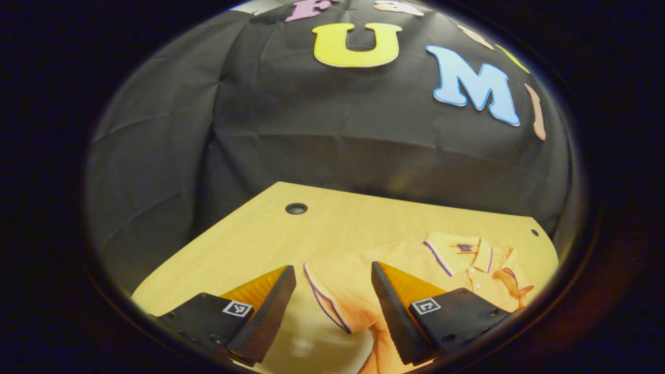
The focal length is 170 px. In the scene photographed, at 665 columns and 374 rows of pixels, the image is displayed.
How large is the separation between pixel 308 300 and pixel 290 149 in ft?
1.725

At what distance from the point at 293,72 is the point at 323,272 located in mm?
668

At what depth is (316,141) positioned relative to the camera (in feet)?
1.730

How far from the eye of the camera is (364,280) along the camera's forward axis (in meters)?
0.217

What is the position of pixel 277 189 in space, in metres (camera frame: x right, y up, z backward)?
(-0.179, 0.009, -0.514)

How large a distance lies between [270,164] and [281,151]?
0.263 ft

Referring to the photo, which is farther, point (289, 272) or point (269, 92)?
point (269, 92)

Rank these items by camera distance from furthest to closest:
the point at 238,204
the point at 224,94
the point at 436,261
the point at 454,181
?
1. the point at 238,204
2. the point at 224,94
3. the point at 454,181
4. the point at 436,261

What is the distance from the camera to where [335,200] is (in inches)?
18.45

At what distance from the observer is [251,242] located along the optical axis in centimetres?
28.1

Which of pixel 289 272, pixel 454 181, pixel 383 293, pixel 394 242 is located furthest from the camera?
pixel 454 181

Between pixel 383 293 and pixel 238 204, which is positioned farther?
pixel 238 204

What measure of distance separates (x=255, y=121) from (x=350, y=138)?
0.383 m

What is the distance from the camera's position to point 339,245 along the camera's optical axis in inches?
11.61

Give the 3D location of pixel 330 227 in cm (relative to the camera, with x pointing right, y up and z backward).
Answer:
(-0.4, -8.6, -34.8)

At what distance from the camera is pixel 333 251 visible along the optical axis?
0.919 feet

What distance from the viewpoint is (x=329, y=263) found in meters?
0.252

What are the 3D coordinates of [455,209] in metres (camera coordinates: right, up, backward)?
(0.390, -0.063, -0.423)

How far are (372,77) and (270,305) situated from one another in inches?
23.70

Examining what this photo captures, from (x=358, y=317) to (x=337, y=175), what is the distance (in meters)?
0.474

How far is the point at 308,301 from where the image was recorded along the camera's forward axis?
0.177 m

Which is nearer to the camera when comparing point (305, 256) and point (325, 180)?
point (305, 256)

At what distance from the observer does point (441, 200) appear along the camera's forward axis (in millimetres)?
483
